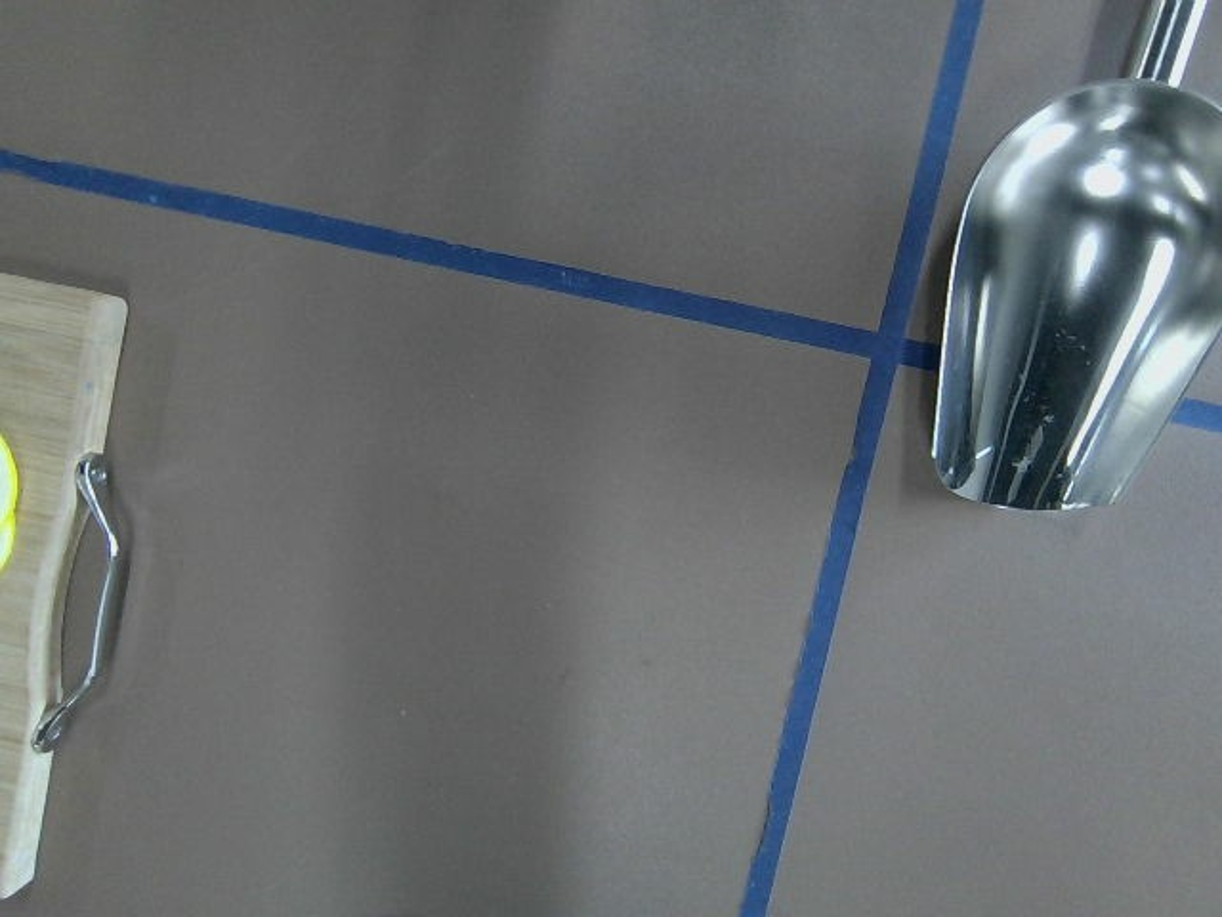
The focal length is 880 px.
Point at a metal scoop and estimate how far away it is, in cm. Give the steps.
Pixel: (1083, 304)
Edge pixels: (1063, 508), (1109, 81)
Size in the image = √((1109 - 1063)² + (508 - 81)²) = 429 px
Physical size ≈ 14.4 cm
Depth = focal length · physical size / size in the image = 880 · 14.4 / 429 = 29.5 cm
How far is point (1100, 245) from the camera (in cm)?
29.4
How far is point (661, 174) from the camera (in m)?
0.333
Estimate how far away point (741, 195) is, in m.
0.332
